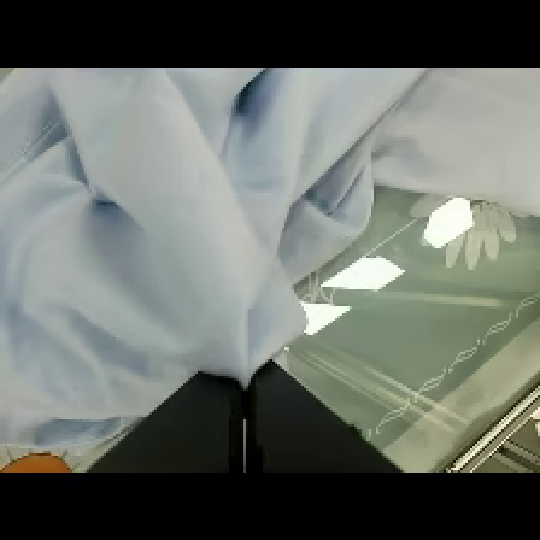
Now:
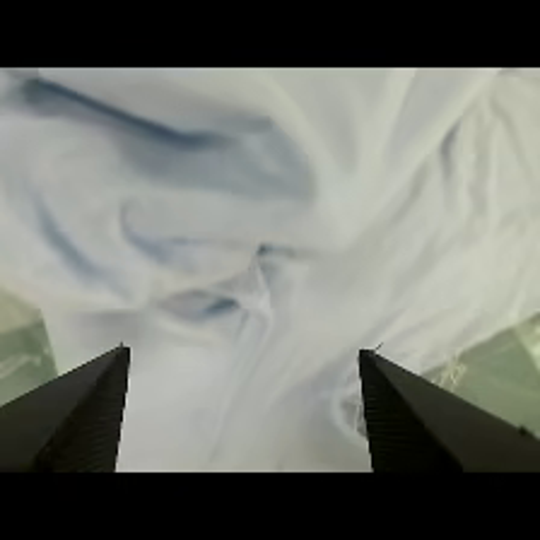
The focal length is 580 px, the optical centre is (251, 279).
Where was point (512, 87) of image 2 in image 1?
out of view
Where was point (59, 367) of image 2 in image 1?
out of view
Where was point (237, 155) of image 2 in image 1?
out of view
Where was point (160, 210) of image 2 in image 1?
out of view
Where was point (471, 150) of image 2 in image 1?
out of view
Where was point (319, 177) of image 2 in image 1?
out of view
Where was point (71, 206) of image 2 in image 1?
out of view
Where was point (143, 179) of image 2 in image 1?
out of view
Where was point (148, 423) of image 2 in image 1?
out of view
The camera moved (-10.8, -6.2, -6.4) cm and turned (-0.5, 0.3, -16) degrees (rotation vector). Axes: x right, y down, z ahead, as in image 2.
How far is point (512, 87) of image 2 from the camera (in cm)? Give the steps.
Same point in image 1: out of view, so can't triangulate
Depth: about 31.6 cm
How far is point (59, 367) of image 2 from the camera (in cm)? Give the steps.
Same point in image 1: out of view, so can't triangulate
Depth: about 26.4 cm
